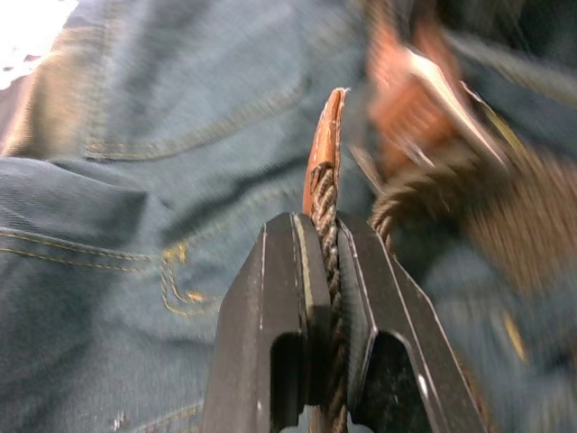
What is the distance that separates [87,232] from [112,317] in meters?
0.04

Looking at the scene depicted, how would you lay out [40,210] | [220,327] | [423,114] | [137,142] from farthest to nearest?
[137,142] > [40,210] > [423,114] > [220,327]

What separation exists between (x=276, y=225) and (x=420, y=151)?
52mm

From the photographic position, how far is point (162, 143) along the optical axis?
18.4 cm

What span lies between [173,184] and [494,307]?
14.2cm

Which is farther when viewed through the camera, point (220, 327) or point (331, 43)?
point (331, 43)

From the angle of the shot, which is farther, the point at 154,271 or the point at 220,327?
the point at 154,271

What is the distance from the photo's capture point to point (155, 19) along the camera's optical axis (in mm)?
209

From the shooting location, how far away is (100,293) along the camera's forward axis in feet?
0.51

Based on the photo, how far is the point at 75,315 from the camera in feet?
0.50

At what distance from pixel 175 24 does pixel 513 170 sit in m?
0.20

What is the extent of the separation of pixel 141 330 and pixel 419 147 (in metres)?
0.13

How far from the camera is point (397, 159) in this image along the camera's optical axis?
10.8cm

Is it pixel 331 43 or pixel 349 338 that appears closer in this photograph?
pixel 349 338

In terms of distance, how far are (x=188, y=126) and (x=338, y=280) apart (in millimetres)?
142

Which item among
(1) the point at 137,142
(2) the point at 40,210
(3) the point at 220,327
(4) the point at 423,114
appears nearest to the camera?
(3) the point at 220,327

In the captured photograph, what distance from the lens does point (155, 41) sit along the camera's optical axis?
0.20 meters

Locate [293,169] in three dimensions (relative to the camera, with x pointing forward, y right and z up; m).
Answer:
(0.157, 0.002, 0.020)

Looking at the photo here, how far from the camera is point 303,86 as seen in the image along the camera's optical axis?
0.540ft

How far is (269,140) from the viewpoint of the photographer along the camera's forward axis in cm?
16.2

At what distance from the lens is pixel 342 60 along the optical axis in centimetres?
16.0

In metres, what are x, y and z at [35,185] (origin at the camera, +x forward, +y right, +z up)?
(0.143, -0.103, 0.012)

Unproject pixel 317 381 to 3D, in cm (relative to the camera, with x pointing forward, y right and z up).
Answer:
(6.5, 0.5, -3.0)
